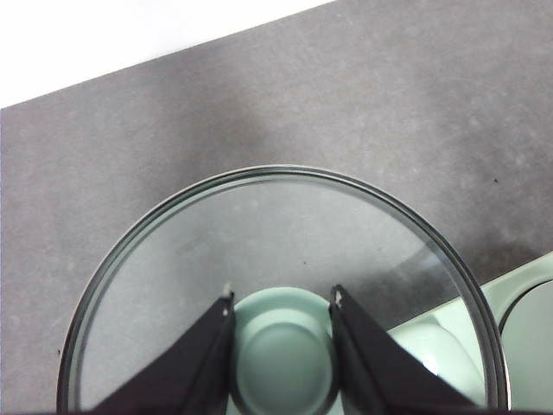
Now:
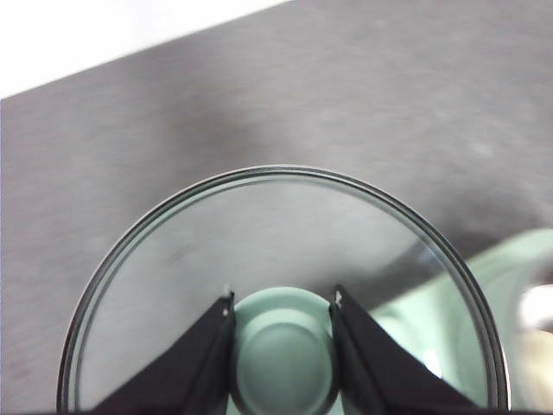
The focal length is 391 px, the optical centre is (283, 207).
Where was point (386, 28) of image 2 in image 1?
[419, 34]
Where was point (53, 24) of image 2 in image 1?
[88, 23]
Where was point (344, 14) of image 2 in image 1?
[377, 20]
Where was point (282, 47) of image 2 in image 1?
[314, 52]
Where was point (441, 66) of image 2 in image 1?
[475, 73]
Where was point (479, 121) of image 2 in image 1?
[515, 130]
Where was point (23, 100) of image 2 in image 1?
[56, 97]
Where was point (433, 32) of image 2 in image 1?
[467, 40]
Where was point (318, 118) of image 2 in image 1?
[349, 123]
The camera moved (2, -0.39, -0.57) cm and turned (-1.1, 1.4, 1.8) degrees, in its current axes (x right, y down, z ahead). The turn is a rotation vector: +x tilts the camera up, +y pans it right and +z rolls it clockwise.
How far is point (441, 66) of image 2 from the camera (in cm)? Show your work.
In image 1: (475, 73)
Lens distortion: small
With the camera's turn undone = (475, 73) rotated by (1.1, -1.4, -1.8) degrees = (460, 60)
Shift in x = 460 - 441 = 19 px
Pixels from centre = 460 - 283 = 177 px
Depth = (focal length * move right - pixels from centre * move ahead) / shift = (391 * 2 - 177 * (-0.57)) / 19 = (782 - (-100.89)) / 19 = 882.89 / 19 = 46.5 cm
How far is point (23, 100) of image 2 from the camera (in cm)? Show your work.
In image 1: (56, 97)
Lens distortion: small
With the camera's turn undone = (56, 97) rotated by (1.1, -1.4, -1.8) degrees = (38, 95)
Shift in x = 38 - 23 = 15 px
Pixels from centre = 38 - 283 = -245 px
Depth = (focal length * move right - pixels from centre * move ahead) / shift = (391 * 2 - (-245) * (-0.57)) / 15 = (782 - 139.65) / 15 = 642.35 / 15 = 42.8 cm
